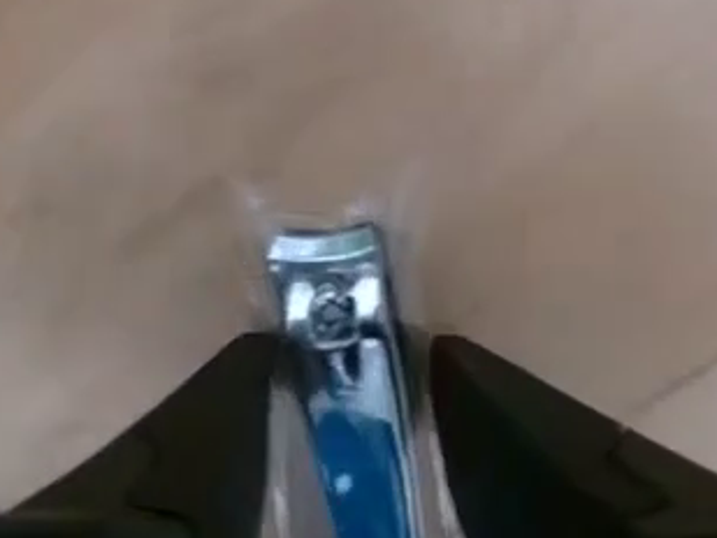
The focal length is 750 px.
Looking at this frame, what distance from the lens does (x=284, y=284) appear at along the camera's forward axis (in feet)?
0.32

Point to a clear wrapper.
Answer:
(344, 409)

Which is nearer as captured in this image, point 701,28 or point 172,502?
point 172,502

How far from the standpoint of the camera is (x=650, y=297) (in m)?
0.10

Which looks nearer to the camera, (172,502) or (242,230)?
(172,502)

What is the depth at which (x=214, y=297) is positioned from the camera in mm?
100

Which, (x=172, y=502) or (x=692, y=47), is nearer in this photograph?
(x=172, y=502)

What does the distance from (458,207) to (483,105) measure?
0.52 inches

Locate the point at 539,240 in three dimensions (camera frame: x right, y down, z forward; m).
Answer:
(0.023, -0.004, 0.101)

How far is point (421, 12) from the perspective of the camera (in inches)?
3.51

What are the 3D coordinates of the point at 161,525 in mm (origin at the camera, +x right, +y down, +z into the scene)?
(-15, 20, 57)

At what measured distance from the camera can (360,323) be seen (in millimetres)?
97

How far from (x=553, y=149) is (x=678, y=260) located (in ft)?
0.08

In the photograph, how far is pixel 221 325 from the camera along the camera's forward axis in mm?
101

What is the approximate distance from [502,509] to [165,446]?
0.121 feet

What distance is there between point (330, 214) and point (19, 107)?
0.04 m

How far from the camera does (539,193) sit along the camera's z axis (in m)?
0.10

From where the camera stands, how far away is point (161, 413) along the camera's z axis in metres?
0.08
